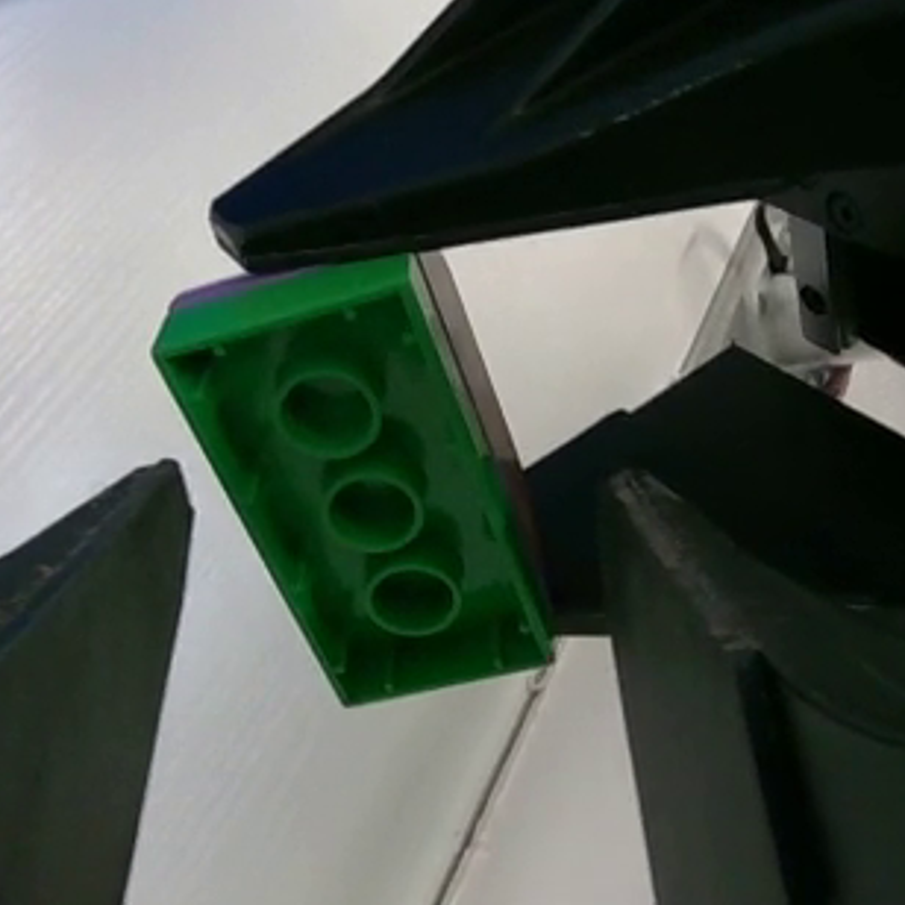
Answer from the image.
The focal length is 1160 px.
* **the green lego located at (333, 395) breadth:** 35 mm
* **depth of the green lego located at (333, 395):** 142 mm
